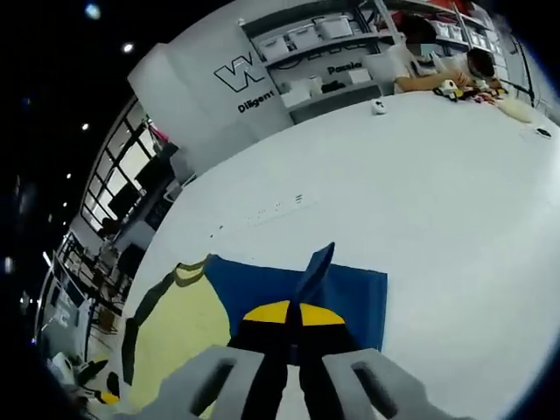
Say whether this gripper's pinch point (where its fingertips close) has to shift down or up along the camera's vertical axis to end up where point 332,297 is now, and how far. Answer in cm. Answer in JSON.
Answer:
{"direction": "down", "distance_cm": 3.3}

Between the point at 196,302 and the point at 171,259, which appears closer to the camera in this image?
the point at 196,302

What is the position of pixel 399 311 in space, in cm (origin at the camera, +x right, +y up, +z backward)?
(11.4, -9.8, -15.2)

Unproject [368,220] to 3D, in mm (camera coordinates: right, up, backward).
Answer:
(114, -1, -255)

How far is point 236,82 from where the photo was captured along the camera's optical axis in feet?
5.972

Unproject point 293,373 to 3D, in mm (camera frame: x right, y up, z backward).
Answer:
(3, -169, -150)

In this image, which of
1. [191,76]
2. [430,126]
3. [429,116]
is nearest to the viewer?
[430,126]

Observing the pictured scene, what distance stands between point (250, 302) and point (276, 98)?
244.4 centimetres

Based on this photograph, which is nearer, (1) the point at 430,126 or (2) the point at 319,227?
(2) the point at 319,227

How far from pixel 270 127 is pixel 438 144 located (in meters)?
2.349

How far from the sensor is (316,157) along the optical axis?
460mm

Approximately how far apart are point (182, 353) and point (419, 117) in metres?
0.817

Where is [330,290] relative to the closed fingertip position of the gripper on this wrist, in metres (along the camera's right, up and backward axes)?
(0.034, -0.027, -0.071)

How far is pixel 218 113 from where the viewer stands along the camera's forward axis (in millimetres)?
2040

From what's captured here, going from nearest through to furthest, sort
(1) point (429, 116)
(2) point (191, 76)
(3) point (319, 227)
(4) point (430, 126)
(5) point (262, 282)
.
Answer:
(5) point (262, 282)
(3) point (319, 227)
(4) point (430, 126)
(1) point (429, 116)
(2) point (191, 76)

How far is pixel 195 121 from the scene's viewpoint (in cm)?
194.3

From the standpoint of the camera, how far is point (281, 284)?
24.2cm

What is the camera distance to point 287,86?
5.369ft

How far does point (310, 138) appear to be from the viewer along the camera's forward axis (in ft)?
1.907

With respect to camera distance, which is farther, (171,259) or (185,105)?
(185,105)

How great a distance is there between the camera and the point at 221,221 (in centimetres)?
44.4

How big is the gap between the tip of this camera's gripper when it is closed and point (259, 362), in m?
0.078

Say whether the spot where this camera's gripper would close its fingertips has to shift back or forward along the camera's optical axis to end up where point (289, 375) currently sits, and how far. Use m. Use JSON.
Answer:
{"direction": "forward", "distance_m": 0.021}

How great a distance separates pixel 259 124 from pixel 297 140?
1.951 metres

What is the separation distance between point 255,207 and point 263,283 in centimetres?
20.5

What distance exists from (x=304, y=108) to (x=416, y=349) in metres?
2.253

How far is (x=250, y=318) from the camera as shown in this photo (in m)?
0.084
